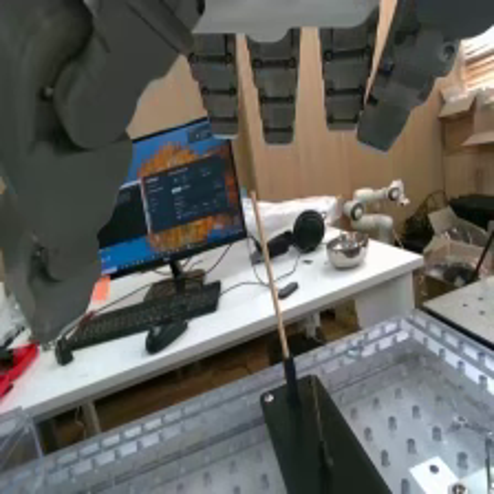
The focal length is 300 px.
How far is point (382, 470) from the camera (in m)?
0.239
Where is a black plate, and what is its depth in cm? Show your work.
Location: (325, 442)
Opposite edges: (280, 473), (349, 429)
Span in pixels = sqrt((349 - 280)^2 + (473 - 429)^2) = 82 px
True span: about 6.9 cm
Depth = focal length * true span / span in pixels = 300 * 6.9 / 82 = 25.2 cm
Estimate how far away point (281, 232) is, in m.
1.127
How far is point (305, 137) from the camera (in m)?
2.600
